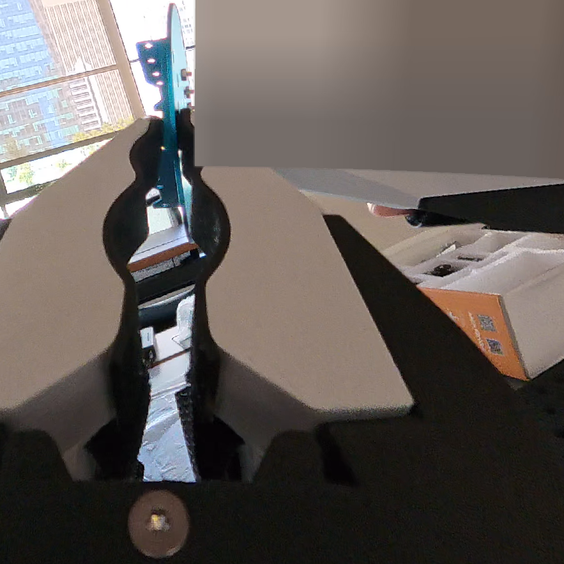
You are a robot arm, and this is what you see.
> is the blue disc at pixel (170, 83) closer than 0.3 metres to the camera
yes
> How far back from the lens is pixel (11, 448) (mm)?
60 millimetres
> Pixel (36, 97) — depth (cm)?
339.6 centimetres
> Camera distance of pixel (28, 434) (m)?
0.061 metres
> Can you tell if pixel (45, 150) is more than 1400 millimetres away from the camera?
yes
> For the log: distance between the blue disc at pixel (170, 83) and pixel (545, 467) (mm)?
105 millimetres
